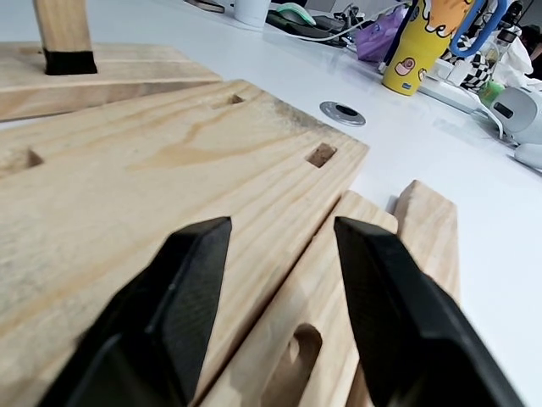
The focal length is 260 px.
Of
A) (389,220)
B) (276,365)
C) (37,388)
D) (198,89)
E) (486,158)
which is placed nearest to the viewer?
(37,388)

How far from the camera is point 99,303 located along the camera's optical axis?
7.3 cm

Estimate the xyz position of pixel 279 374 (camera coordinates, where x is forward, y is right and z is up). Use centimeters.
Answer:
(8.3, 0.2, -5.1)

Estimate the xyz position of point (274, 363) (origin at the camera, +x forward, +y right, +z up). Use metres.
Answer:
(0.078, 0.000, -0.045)

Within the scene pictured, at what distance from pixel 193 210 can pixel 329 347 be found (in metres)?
0.073

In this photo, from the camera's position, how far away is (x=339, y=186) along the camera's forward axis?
0.492ft

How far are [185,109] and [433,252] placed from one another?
0.547ft

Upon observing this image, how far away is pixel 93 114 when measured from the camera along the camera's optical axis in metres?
0.133

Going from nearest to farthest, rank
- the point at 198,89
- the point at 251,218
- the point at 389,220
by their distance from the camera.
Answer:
the point at 251,218 < the point at 389,220 < the point at 198,89

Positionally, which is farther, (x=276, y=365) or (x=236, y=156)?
(x=236, y=156)

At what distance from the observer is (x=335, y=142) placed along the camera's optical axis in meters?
0.190

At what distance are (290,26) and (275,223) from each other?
0.667 m

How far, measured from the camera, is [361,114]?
0.329m

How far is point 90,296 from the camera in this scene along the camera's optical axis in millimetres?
74

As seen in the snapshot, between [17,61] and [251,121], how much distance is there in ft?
0.481

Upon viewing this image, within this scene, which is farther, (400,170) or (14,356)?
(400,170)

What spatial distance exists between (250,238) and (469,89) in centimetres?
77.4

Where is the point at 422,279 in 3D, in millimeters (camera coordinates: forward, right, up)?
(61, 35, -15)

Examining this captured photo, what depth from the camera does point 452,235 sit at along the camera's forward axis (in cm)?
15.3

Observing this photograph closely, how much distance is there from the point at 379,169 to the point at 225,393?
8.42 inches

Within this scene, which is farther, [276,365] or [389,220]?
[389,220]

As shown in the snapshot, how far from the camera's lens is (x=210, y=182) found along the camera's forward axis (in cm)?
12.2

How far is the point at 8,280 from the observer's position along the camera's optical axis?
2.77 inches
